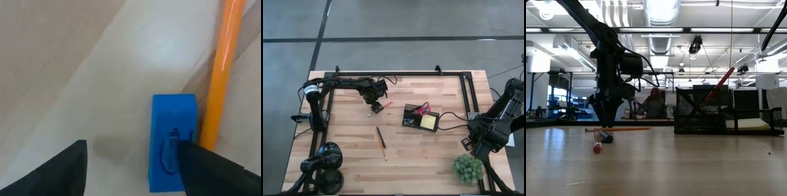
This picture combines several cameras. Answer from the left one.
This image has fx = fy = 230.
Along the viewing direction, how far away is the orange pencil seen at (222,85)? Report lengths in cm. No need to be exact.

The depth is 10 cm.

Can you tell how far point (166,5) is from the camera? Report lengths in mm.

It's about 99 mm away.

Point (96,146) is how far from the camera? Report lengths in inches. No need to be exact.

About 4 in.

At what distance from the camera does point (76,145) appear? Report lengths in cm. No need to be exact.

It's 10 cm away.

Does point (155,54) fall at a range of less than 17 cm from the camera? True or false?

True

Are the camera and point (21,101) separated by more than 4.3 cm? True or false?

True

